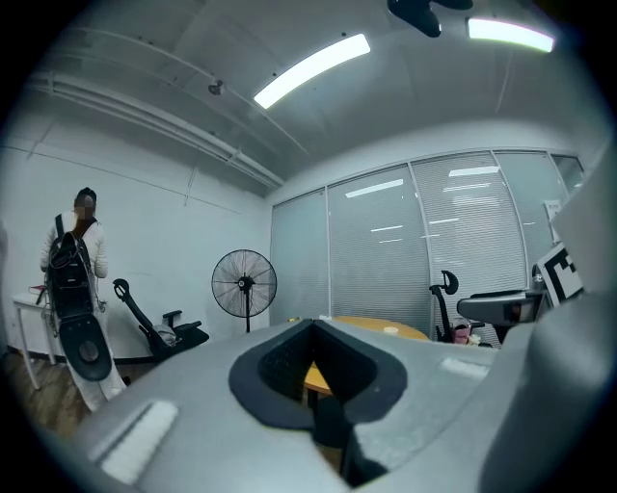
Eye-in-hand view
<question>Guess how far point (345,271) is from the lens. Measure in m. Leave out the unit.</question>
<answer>1.58</answer>
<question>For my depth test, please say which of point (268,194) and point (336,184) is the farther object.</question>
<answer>point (268,194)</answer>
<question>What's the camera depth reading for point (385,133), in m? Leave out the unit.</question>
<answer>1.45</answer>
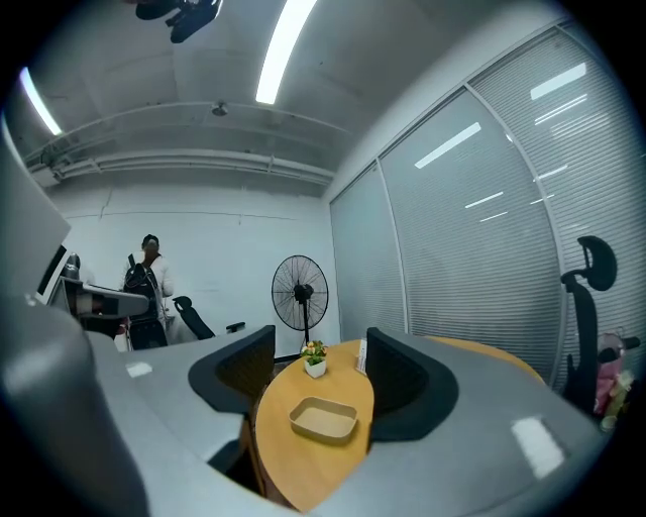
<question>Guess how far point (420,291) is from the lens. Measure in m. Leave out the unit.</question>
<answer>1.02</answer>
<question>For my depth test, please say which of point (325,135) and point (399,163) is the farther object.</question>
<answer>point (325,135)</answer>
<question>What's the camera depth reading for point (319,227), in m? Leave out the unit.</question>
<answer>2.35</answer>
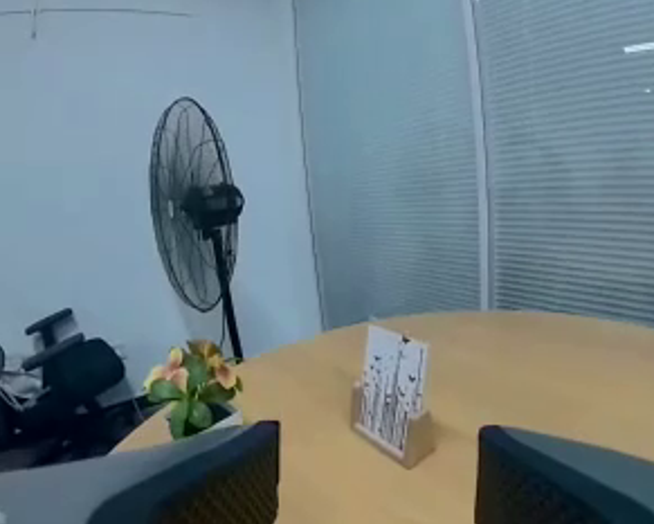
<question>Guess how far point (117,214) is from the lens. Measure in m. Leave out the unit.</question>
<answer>1.52</answer>
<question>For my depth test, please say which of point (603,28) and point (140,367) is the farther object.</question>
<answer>point (140,367)</answer>
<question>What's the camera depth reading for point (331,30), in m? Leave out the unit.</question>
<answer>1.39</answer>
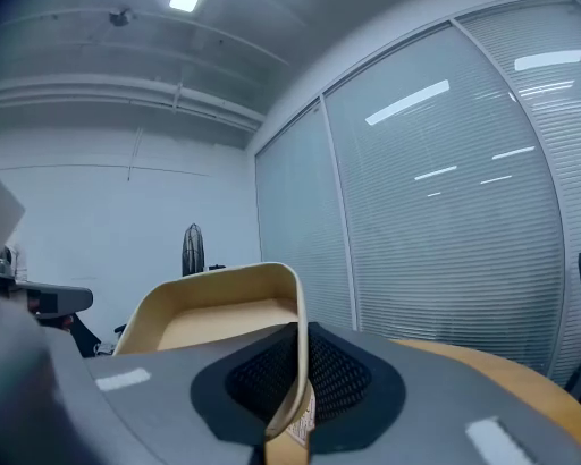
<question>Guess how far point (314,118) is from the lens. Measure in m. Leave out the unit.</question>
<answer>1.18</answer>
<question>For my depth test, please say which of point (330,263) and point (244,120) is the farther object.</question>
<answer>point (244,120)</answer>
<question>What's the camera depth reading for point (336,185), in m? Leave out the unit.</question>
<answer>1.03</answer>
